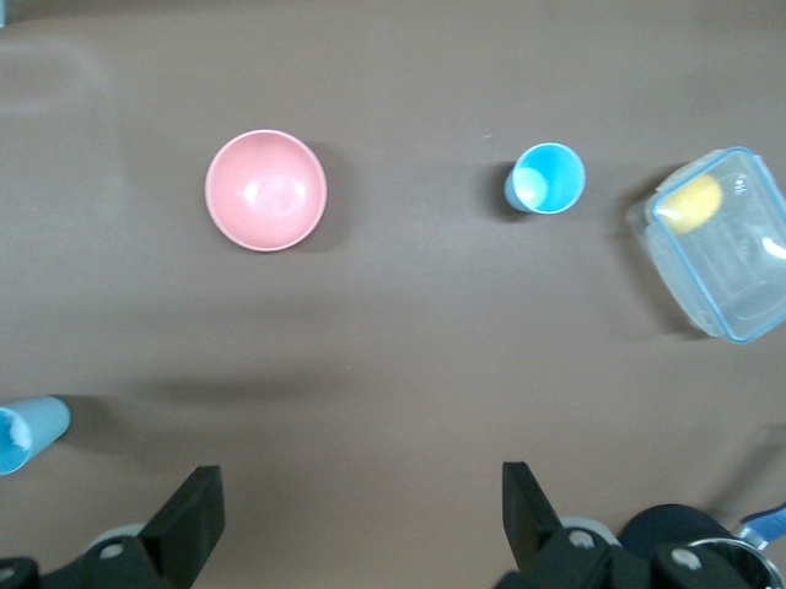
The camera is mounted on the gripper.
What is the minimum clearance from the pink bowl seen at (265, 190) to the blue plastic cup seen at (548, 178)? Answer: 204 millimetres
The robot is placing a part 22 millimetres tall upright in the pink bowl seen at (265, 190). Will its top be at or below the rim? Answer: yes
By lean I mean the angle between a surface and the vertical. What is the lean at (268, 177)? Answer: 76 degrees
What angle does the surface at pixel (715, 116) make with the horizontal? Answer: 0 degrees
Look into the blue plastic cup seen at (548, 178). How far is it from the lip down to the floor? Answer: 79 millimetres
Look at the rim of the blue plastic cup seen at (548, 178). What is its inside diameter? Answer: 69 millimetres
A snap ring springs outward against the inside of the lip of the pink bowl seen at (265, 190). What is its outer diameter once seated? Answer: 126 millimetres
